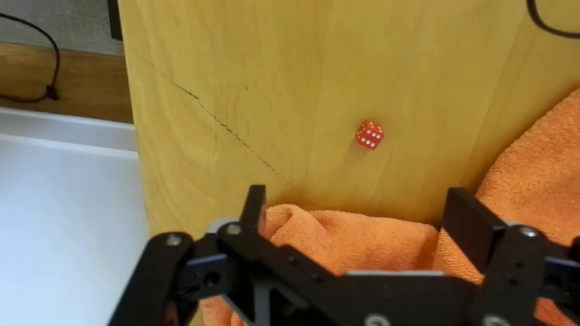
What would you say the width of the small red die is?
19 mm
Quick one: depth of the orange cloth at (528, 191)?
236 mm
